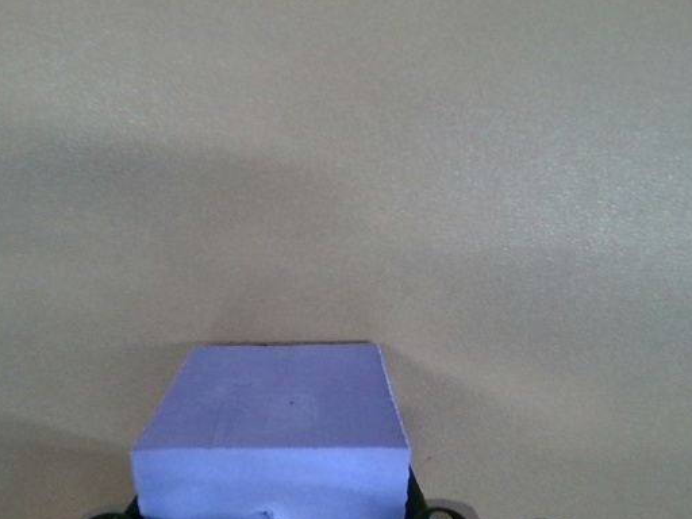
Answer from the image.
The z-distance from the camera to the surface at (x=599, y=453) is 6.9 in.
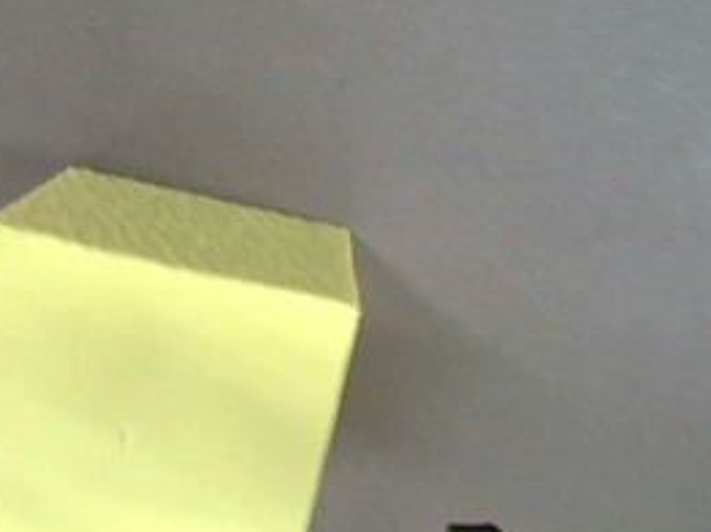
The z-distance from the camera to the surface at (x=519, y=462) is 9.1 in.
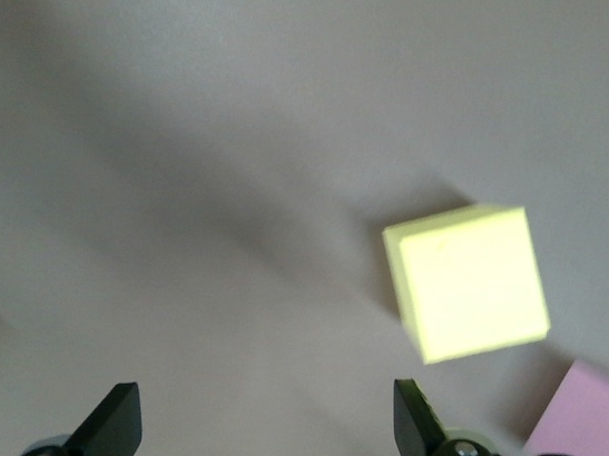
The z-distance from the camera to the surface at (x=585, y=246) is 10.2 in.
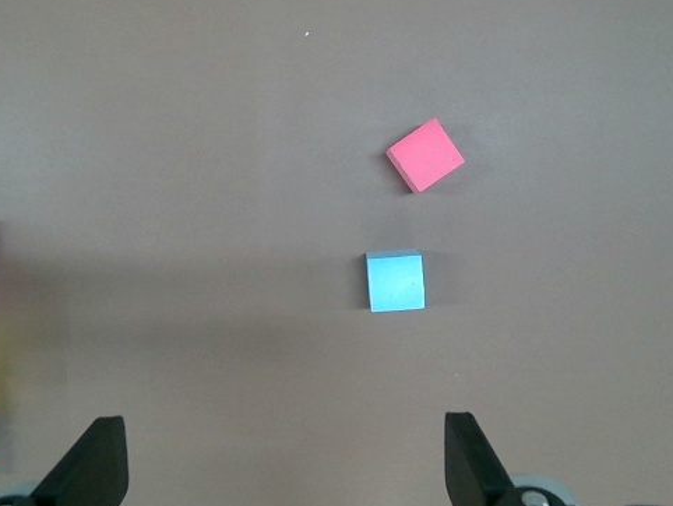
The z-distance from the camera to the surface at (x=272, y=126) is 25.1 in.
